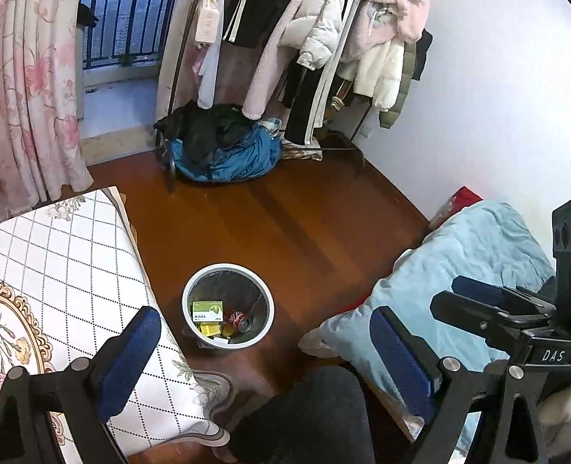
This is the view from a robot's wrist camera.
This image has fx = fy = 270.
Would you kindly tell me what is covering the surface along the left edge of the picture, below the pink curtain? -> It is a white patterned tablecloth.
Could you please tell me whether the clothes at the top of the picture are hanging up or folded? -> The clothes are hanging up.
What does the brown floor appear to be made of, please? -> Wood or wood-look laminate
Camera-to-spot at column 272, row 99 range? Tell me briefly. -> Roughly 1.587m.
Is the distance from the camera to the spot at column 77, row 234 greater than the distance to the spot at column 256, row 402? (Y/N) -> N.
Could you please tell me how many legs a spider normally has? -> Eight legs
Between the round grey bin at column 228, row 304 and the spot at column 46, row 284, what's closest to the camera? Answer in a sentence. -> The closer one is the spot at column 46, row 284.
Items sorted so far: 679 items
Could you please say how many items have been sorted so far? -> 679 items
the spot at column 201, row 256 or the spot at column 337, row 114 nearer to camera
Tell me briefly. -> Should be the spot at column 201, row 256.
